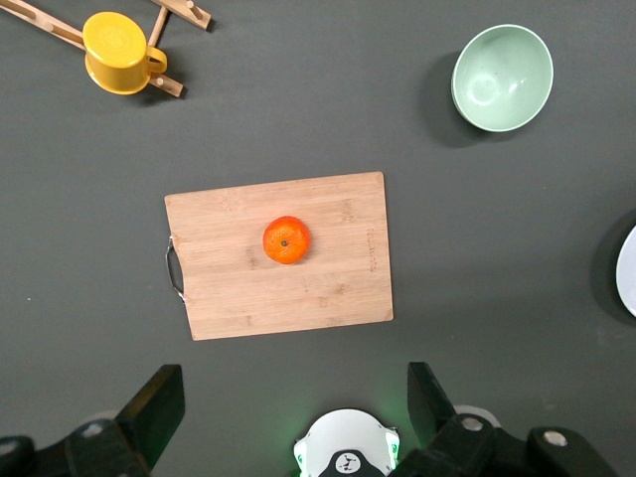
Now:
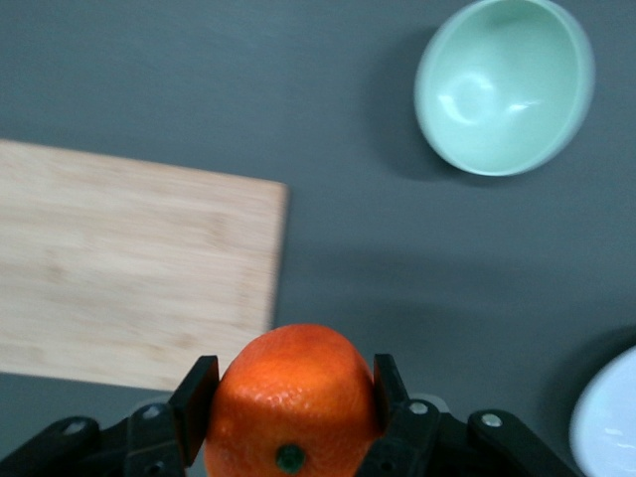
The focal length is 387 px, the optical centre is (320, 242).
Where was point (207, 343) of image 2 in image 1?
[354, 287]
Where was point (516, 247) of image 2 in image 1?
[538, 173]
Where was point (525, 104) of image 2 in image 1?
[516, 84]
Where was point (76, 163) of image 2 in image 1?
[256, 191]
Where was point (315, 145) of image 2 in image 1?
[394, 143]
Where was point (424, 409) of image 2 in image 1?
on the gripper
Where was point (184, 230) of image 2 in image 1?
[327, 215]
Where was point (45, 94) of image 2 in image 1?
[231, 156]
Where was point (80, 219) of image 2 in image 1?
[264, 224]
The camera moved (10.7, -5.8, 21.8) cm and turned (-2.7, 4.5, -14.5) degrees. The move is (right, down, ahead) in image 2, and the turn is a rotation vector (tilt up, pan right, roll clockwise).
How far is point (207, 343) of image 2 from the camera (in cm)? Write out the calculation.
Match in image 1: (354, 287)
Lens distortion: small
Without the rotation = (354, 287) rotated by (2.7, -4.5, 14.5) degrees = (314, 272)
Parallax in x = 314 - 207 = 107 px
Pixels from centre = 314 - 320 = -6 px
Depth = (focal length * move right - pixels from centre * move ahead) / parallax = (387 * 10.7 - (-6) * 21.8) / 107 = (4140.9 - (-130.8)) / 107 = 4271.7 / 107 = 39.9 cm
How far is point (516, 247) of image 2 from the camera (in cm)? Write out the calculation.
Match in image 1: (538, 173)
Lens distortion: small
Without the rotation = (538, 173) rotated by (2.7, -4.5, 14.5) degrees = (513, 209)
Parallax in y = 209 - 247 = -38 px
Pixels from centre = 209 - 242 = -33 px
Depth = (focal length * move down - pixels from centre * move ahead) / parallax = (387 * (-5.8) - (-33) * 21.8) / (-38) = (-2244.6 - (-719.4)) / (-38) = -1525.2 / (-38) = 40.1 cm
